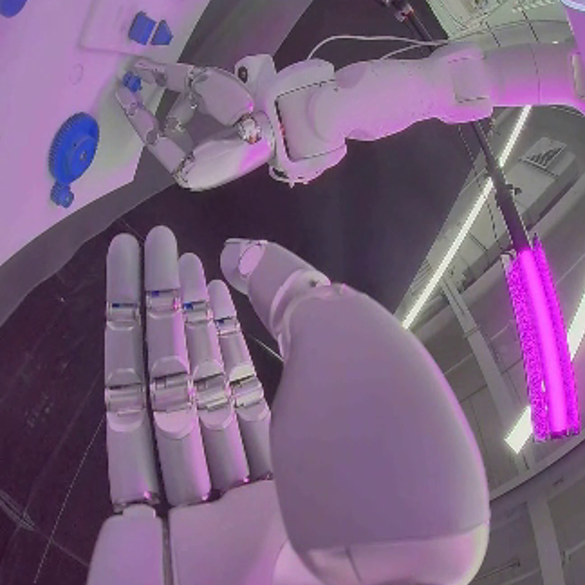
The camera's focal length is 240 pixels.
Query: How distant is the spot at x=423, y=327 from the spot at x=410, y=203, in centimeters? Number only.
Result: 196.2
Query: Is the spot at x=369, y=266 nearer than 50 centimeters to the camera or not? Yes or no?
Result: no
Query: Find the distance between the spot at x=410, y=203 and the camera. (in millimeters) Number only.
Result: 1052
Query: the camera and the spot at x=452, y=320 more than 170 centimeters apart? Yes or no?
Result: yes
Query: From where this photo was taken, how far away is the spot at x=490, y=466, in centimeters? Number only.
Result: 135.2
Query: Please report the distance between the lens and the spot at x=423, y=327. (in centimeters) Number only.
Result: 261.5
